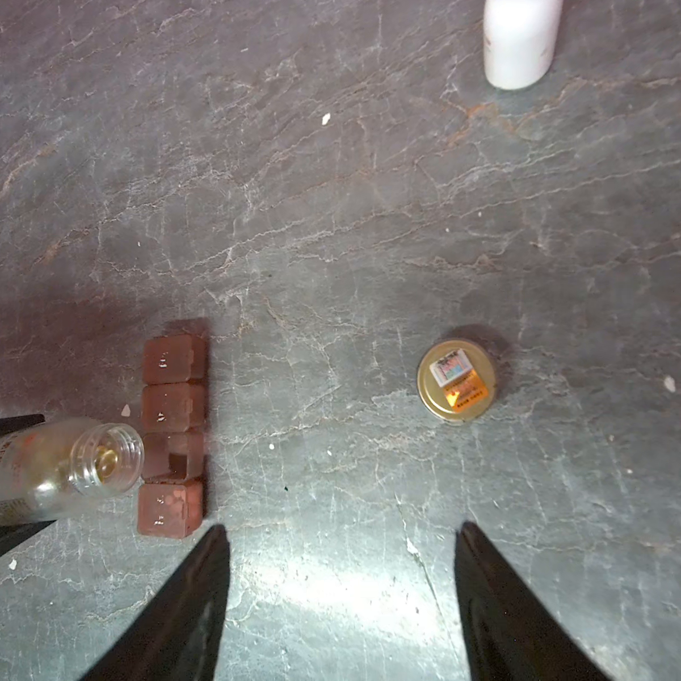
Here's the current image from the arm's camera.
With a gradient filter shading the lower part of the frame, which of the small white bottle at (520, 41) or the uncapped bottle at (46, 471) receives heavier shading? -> the uncapped bottle
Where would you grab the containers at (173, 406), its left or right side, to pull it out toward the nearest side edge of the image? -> left
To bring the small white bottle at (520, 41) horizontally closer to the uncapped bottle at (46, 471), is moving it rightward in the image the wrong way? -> yes
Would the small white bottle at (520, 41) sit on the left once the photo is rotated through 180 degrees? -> yes
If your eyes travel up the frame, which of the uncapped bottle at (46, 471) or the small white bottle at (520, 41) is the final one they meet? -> the small white bottle
